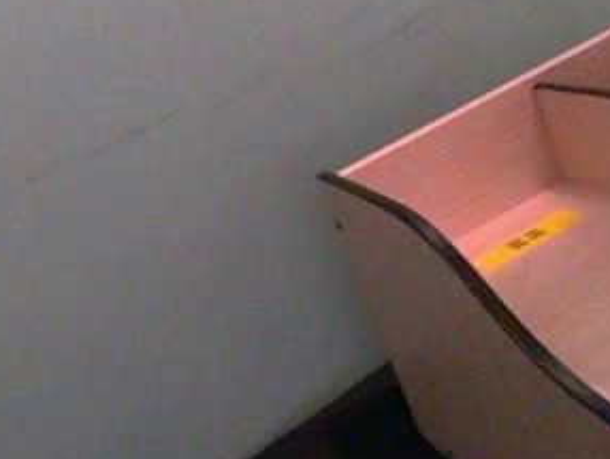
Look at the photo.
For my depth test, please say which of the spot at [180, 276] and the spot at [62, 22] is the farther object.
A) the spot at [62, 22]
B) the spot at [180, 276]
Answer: B
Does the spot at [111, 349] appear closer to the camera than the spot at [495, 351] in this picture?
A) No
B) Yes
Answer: A
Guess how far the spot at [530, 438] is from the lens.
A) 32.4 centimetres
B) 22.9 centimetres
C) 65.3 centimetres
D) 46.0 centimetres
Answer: A
